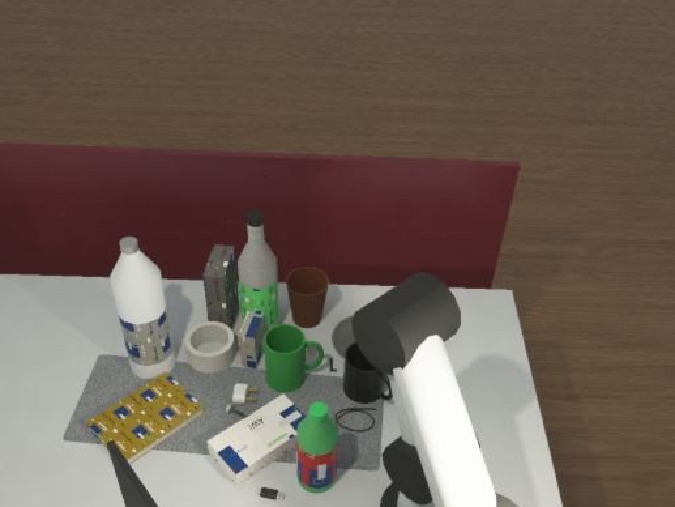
I need to know which is nearer the camera, the mug at (287, 366) or point (469, 499).
Answer: Point (469, 499).
I need to know which is nearer the camera, point (255, 207) or the box at (256, 439).
Answer: The box at (256, 439).
I need to know which is nearer the camera, point (11, 178) or point (346, 379).
Answer: Point (346, 379).
I want to know how far point (218, 345) is from the camera. I need it in centimeters. Roughly is fine. Don't use digits.
Answer: One hundred fifty-four centimetres.
Depth of point (316, 365) from the viewer? I need it in centimeters. Roughly is fine. Don't use digits.
Answer: One hundred forty-six centimetres.
Give me the depth of point (165, 319). I need it in centimeters. Roughly is fine. Don't use digits.
Answer: One hundred forty centimetres.
